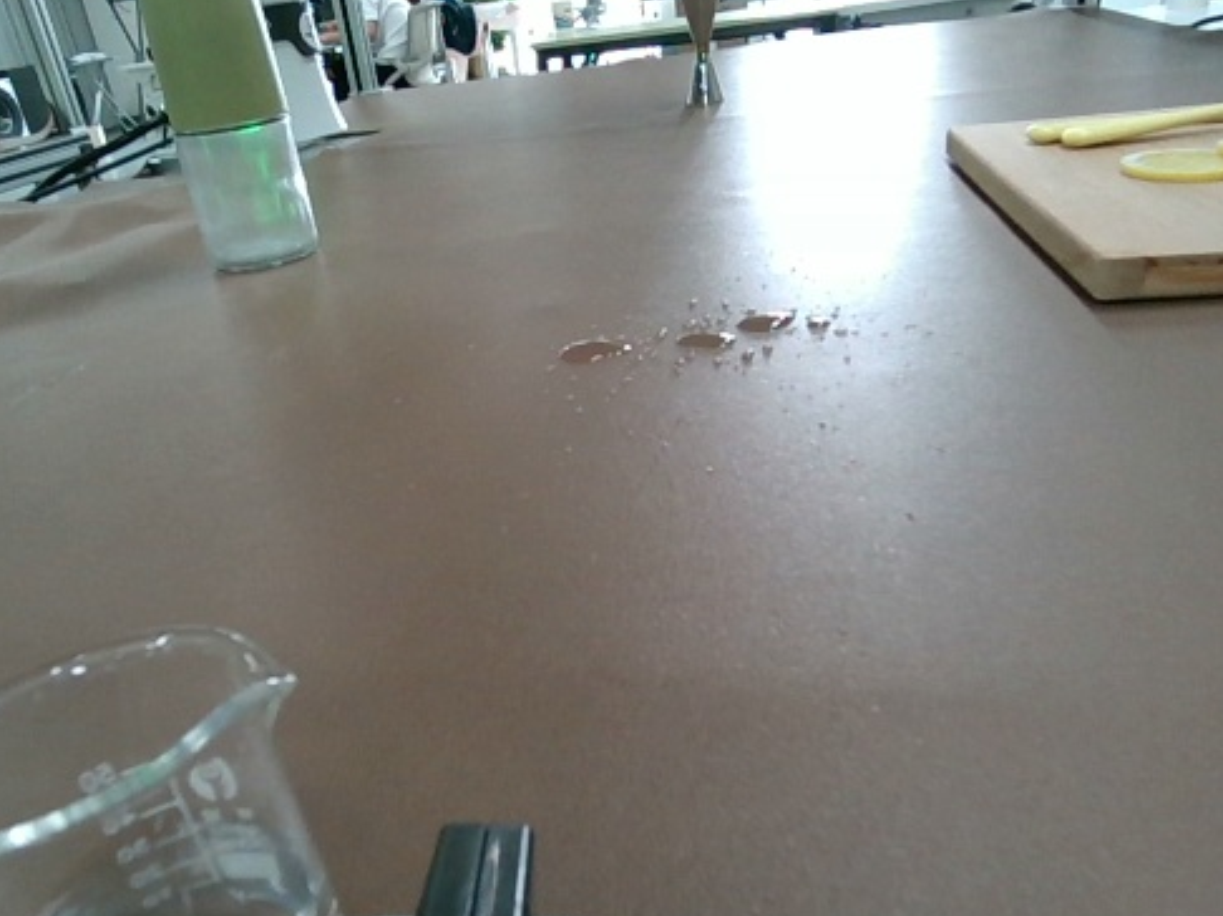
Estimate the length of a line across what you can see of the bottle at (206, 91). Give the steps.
True size: about 6.8 cm
Endpoints: (166, 103), (278, 72)
Size in the image = sqrt((278 - 166)^2 + (103 - 72)^2) = 116 px
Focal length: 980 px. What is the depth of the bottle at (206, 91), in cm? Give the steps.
Distance = focal length * true size / size in the image = 980 * 6.8 / 116 = 57.4 cm
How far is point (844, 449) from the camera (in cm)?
29.4
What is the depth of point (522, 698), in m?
0.210
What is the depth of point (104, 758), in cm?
20.9
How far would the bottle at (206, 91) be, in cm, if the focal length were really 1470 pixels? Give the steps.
Distance = focal length * true size / size in the image = 1470 * 6.8 / 116 = 86.2 cm
